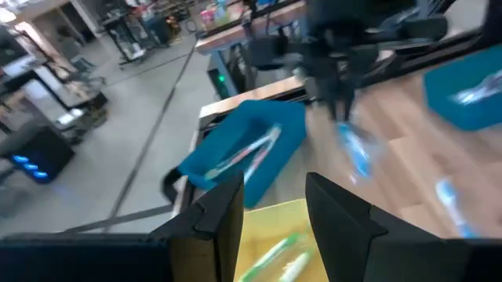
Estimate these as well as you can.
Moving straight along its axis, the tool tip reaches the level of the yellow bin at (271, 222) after 23.7 centimeters.
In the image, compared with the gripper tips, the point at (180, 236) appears lower.
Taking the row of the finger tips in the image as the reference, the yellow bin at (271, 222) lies below it.
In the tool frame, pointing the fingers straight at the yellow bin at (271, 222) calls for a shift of 1.8 centimeters to the right and 19.9 centimeters down.
